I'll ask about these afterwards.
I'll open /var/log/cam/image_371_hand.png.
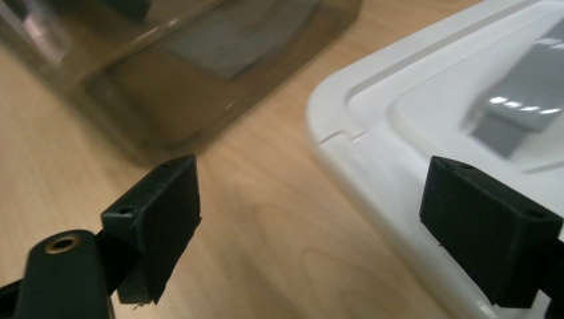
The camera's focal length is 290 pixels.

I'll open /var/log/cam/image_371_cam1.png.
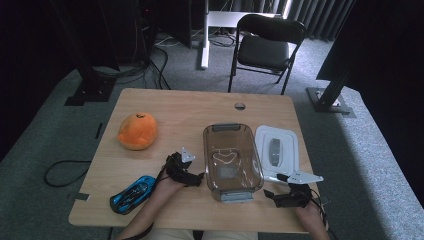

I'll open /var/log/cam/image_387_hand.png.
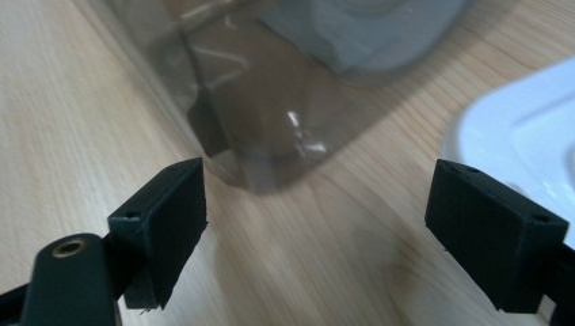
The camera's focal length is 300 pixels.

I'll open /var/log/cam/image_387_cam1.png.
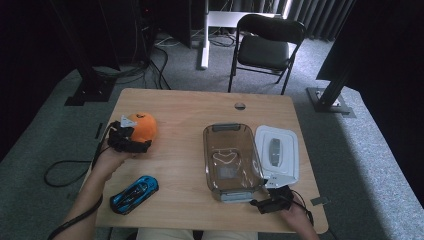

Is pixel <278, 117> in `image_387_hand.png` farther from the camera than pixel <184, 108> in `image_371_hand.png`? No
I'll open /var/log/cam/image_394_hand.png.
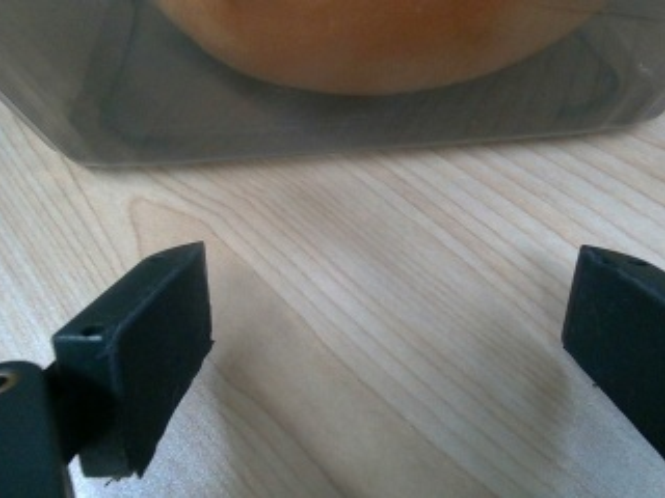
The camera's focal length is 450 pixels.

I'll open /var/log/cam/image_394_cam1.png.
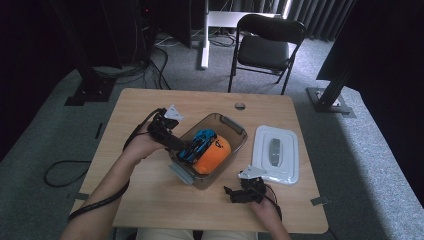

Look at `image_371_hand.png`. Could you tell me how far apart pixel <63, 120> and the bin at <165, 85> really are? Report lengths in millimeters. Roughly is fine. 66
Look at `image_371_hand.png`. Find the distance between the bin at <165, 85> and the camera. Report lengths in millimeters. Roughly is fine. 190
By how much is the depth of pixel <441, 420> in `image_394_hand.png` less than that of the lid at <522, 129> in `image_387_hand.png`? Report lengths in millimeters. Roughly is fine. 25
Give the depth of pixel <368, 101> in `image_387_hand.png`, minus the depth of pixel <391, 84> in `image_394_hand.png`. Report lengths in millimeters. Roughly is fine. 33
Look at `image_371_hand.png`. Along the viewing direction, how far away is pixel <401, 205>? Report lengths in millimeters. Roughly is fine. 116
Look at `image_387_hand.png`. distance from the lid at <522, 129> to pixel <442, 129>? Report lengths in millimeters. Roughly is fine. 31
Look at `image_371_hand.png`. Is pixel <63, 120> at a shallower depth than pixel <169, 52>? Yes
